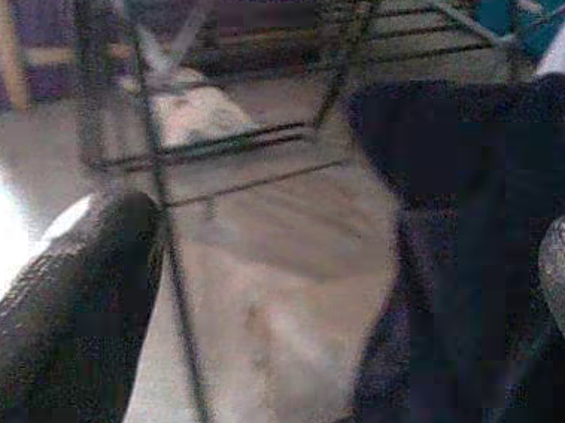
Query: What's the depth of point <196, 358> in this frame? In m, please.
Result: 0.785 m
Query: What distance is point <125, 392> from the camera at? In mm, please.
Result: 88 mm
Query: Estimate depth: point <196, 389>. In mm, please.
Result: 795 mm
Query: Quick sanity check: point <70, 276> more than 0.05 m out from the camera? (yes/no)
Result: Yes
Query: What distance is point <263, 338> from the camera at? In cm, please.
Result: 105.9 cm
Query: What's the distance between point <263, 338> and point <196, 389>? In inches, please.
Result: 10.9 in
